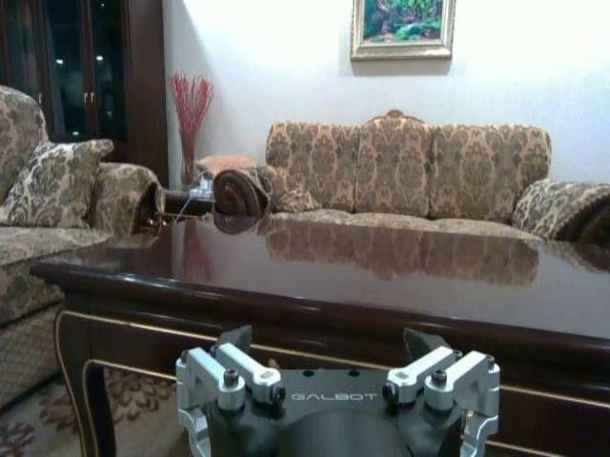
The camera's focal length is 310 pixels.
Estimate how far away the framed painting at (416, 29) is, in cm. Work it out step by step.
Physical size: about 79.1 cm
Edges: (352, 29), (453, 29)
Size in the image = 453 - 352 = 101 px
Distance from the camera = focal length * physical size / size in the image = 310 * 79.1 / 101 = 242.8 cm
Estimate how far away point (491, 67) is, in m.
2.382
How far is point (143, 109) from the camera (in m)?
2.818
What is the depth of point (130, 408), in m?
1.190
